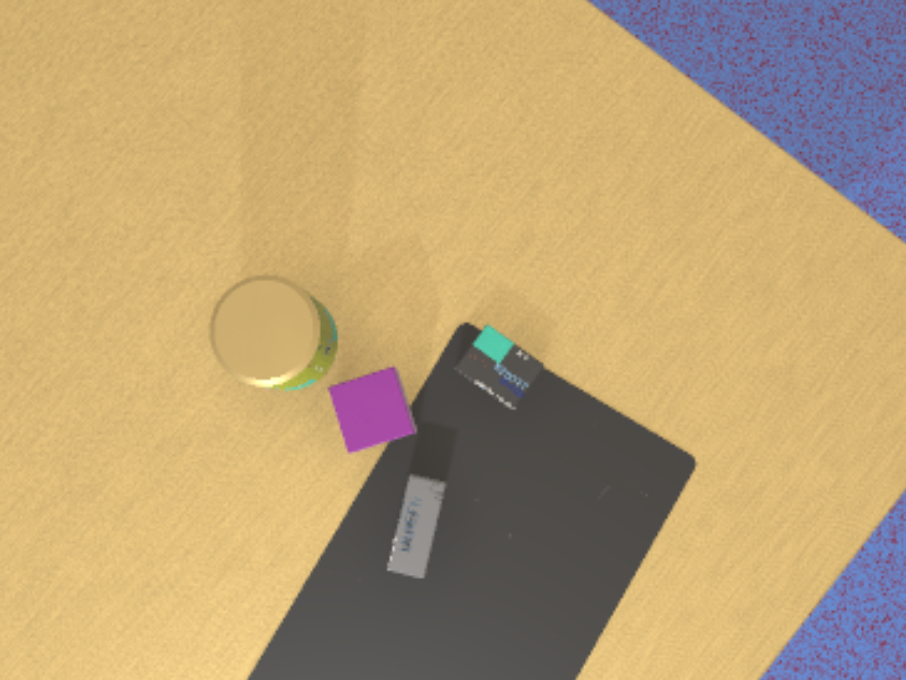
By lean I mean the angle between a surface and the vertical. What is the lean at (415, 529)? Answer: 90 degrees
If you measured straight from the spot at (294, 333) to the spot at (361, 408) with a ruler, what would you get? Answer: 0.09 m
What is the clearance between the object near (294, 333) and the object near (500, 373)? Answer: 0.09 m
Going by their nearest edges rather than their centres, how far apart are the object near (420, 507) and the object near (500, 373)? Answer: 0.07 m
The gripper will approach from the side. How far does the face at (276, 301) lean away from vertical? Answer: 90 degrees
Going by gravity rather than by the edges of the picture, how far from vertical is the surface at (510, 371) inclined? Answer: 90 degrees
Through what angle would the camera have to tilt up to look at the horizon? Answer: 86 degrees
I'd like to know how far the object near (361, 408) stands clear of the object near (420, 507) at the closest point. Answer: 0.03 m
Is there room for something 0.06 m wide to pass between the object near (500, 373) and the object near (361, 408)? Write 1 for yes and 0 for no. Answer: 0
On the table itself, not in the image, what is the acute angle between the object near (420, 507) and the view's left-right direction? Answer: 77 degrees
